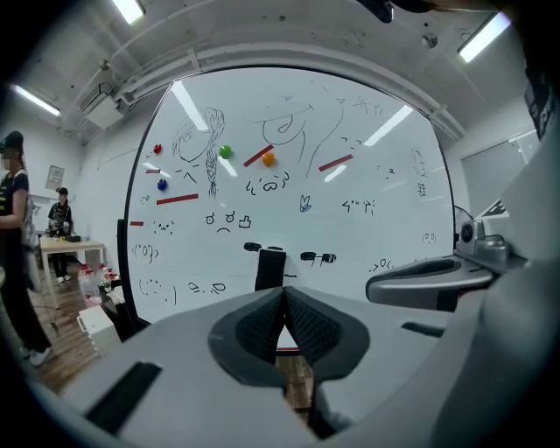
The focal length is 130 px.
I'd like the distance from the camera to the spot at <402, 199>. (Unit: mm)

293 millimeters.

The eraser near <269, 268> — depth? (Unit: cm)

26.1 centimeters.

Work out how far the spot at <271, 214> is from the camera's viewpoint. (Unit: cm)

27.5 centimeters.

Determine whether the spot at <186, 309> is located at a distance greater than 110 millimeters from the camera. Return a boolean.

True

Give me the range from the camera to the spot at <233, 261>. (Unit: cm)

26.7 centimeters.

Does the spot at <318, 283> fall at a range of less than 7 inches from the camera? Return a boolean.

False

